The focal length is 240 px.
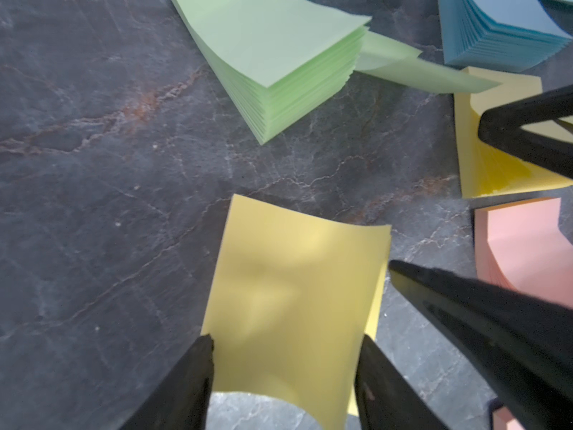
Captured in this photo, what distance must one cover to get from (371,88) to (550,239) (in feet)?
0.521

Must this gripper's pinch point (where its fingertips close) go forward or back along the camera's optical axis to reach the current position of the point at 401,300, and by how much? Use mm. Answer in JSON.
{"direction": "forward", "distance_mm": 47}

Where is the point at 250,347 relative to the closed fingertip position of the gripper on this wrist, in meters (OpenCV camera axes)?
(-0.013, 0.005, 0.010)

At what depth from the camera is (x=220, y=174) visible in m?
0.111

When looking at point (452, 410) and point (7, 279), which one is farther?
point (452, 410)

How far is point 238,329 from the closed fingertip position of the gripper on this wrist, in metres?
0.021

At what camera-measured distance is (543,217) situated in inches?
6.80

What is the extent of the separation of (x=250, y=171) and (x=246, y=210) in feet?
0.061

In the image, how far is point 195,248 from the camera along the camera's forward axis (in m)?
0.106

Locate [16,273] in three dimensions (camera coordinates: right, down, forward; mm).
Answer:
(-100, 20, 85)

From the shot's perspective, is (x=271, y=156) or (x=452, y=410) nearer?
(x=271, y=156)

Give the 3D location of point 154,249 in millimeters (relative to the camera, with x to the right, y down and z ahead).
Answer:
(-56, 14, 101)

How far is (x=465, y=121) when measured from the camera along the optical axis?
155mm

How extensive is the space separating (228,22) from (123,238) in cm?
9.6

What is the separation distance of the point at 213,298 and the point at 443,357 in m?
0.144

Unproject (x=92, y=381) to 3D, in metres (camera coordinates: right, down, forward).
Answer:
(-0.076, 0.061, 0.092)

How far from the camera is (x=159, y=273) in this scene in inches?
3.98

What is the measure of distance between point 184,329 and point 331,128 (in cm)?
11.7

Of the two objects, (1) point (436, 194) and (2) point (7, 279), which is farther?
(1) point (436, 194)

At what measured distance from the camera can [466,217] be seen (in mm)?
163

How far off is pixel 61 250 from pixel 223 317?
0.068 meters

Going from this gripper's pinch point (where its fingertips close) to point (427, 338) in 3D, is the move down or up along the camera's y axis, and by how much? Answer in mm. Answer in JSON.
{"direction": "down", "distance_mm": 20}

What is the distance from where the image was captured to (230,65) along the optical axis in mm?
92

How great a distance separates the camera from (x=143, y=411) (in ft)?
0.196

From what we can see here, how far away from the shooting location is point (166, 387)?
0.220 feet
